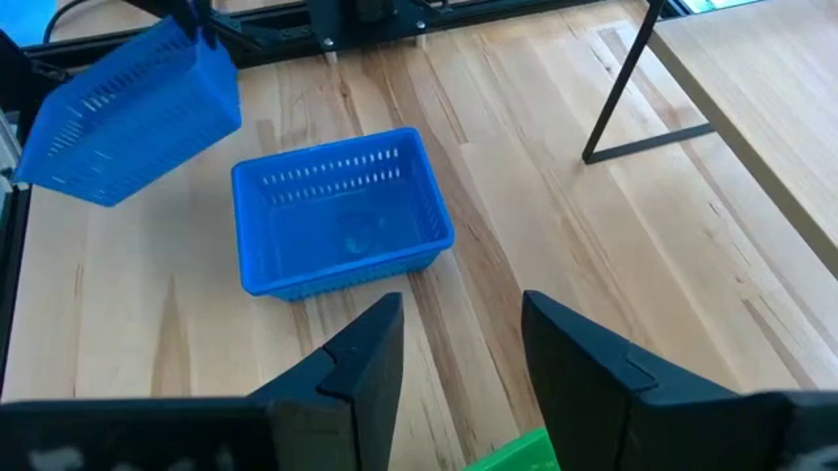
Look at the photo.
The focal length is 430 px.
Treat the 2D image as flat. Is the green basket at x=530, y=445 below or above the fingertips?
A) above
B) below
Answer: B
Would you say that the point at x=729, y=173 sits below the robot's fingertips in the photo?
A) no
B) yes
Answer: A
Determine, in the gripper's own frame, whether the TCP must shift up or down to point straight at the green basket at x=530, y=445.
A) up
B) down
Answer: B
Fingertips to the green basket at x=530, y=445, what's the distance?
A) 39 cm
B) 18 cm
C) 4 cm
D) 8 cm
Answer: B
